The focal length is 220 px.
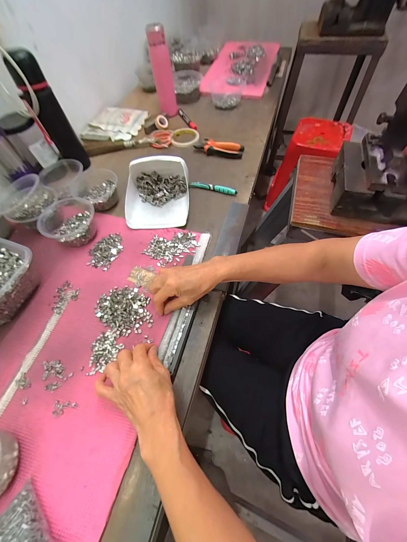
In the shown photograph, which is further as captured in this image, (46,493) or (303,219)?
(303,219)

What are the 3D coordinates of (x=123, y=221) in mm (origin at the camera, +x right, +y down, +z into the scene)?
(-193, -121, 524)

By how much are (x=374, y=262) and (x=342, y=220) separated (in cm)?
31.1

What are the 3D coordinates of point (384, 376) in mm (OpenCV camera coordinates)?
(175, 102, 210)

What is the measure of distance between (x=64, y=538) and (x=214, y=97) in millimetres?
1153

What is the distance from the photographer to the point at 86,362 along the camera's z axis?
373 mm

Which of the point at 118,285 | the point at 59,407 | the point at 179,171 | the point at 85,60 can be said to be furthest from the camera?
the point at 85,60

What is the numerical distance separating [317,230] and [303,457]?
1.594 ft

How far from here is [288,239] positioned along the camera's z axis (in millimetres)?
623

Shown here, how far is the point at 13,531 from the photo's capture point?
252 mm

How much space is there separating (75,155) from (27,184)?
0.576 ft

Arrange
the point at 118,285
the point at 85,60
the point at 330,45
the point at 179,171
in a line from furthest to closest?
1. the point at 330,45
2. the point at 85,60
3. the point at 179,171
4. the point at 118,285

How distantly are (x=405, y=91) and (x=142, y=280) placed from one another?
63.1cm

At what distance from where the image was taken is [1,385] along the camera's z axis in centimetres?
36.2

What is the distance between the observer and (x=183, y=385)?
14.06 inches

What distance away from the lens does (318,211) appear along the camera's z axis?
1.882ft

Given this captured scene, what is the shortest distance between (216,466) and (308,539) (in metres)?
0.32

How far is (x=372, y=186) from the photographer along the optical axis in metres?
0.49

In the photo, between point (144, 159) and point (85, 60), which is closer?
point (144, 159)

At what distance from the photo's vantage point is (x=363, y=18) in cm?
102.7

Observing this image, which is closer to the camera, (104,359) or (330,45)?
(104,359)

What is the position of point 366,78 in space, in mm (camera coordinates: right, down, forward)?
(838, -989, 1112)

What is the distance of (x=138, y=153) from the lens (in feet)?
2.31
